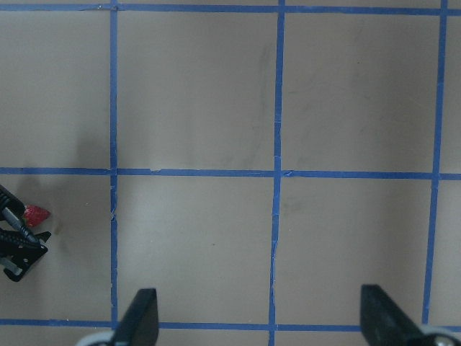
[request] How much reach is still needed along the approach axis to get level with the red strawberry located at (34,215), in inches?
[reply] 12.3 inches
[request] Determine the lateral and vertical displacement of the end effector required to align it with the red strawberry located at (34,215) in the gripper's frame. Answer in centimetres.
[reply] 29.7 centimetres left and 3.4 centimetres down
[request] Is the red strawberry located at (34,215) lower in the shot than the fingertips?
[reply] no
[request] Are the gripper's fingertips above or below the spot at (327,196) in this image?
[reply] below
